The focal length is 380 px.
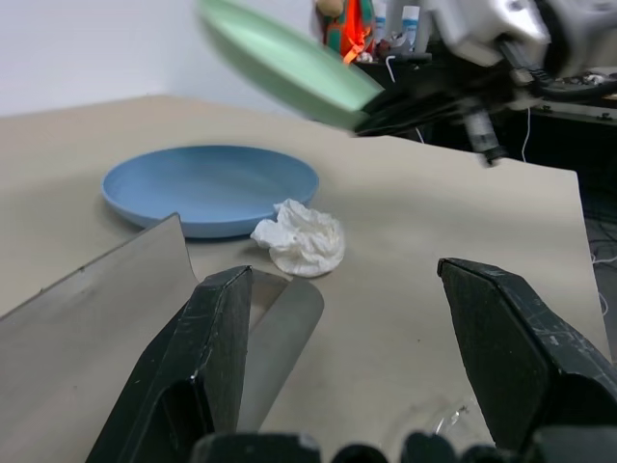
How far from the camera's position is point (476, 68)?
20.3 centimetres

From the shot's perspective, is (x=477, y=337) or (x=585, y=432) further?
(x=477, y=337)

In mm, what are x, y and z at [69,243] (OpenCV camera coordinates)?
(-179, 7, 283)

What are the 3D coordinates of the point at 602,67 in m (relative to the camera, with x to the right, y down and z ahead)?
(0.148, -0.085, 0.191)

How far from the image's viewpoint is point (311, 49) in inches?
15.37

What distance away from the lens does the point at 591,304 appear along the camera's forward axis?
26.4 cm

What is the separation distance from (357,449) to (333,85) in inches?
13.77

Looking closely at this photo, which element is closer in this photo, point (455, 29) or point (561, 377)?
point (561, 377)

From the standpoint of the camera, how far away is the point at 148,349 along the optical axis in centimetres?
6.6

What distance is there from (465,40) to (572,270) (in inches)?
8.46

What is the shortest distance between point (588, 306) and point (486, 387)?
241mm

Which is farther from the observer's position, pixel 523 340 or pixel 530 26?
pixel 530 26

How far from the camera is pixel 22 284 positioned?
0.234 m

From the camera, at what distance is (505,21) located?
17.6 centimetres

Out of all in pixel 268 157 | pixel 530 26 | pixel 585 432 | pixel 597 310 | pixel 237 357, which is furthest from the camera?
pixel 268 157

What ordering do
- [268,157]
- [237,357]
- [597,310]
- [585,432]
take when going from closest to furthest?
[585,432], [237,357], [597,310], [268,157]

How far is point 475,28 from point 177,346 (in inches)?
7.70

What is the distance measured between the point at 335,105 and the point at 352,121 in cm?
1.7

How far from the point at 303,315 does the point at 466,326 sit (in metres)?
0.122

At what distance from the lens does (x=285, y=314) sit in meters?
0.196

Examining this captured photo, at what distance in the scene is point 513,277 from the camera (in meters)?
0.079

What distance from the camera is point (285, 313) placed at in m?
0.197

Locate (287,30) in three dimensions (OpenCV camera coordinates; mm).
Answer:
(-22, -208, 387)
